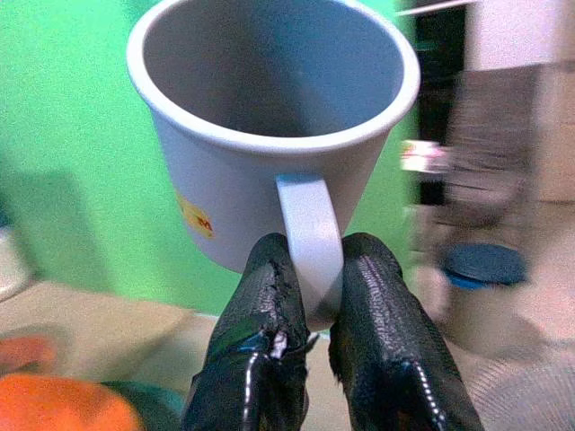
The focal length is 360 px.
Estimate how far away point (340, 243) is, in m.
0.078
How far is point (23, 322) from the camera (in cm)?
49.5
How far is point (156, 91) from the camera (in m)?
0.087
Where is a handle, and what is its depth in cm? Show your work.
Pixel: (312, 229)
Edge pixels: (301, 173), (330, 324)
Apparent span = sqrt((330 - 301)**2 + (324 - 173)**2) = 154 px
Real span ~ 3.5 cm
Distance = focal length * real span / apparent span = 360 * 3.5 / 154 = 8.2 cm
